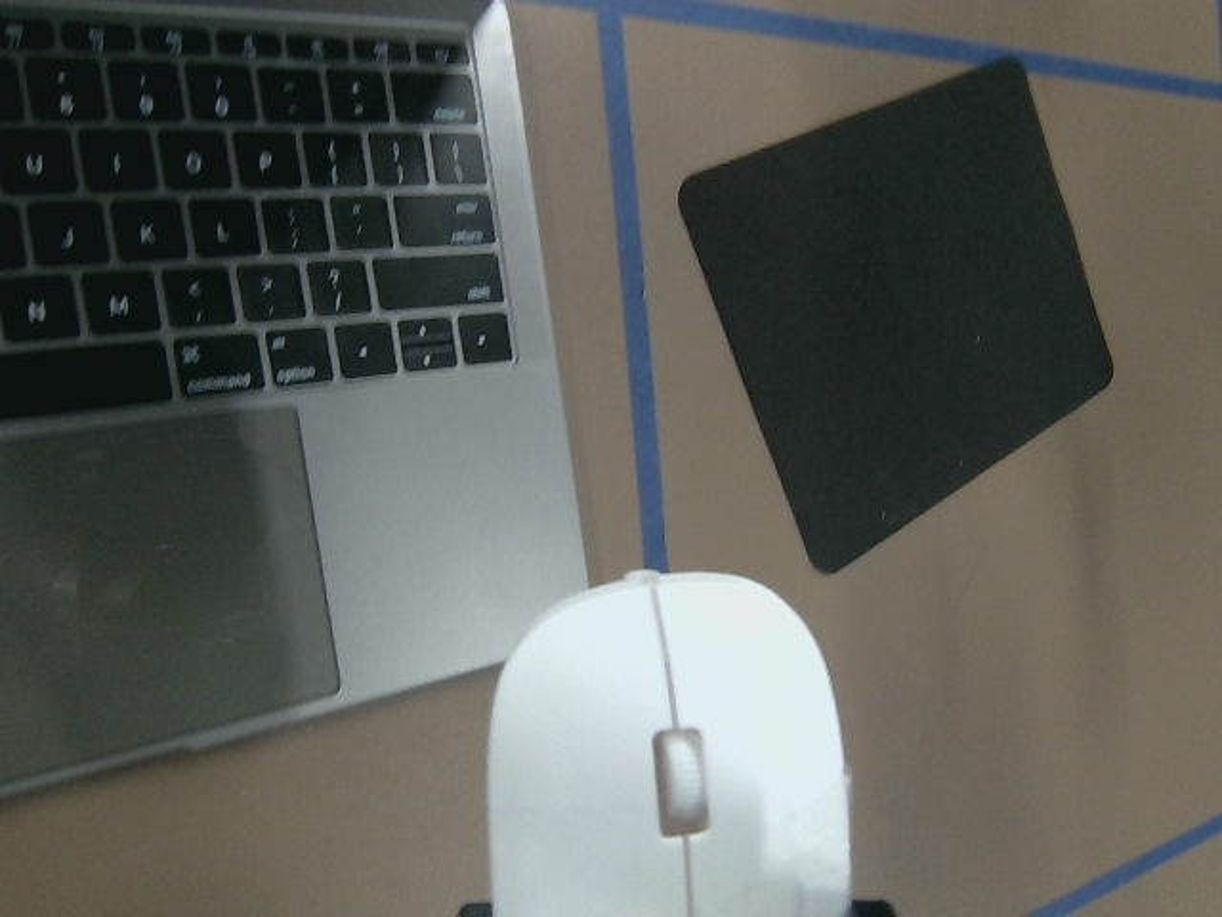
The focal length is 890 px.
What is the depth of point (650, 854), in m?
0.13
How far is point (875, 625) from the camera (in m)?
0.37
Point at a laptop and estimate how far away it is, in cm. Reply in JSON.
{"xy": [291, 497], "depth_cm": 26.1}
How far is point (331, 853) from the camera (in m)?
0.27
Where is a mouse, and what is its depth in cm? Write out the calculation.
Position in the image: (669, 774)
Edge pixels: (489, 744), (841, 744)
Span in pixels = 841 - 489 = 352 px
True span ≈ 5.6 cm
Depth = focal length * true span / span in pixels = 890 * 5.6 / 352 = 14.2 cm
